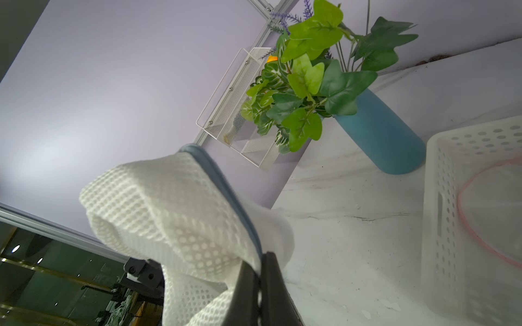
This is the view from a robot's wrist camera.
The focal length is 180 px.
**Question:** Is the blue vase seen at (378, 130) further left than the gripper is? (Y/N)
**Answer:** N

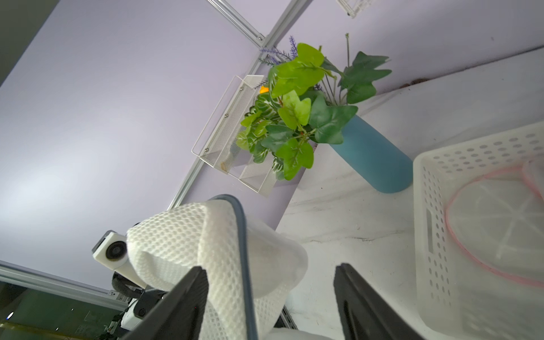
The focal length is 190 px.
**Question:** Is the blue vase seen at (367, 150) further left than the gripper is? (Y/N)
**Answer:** N

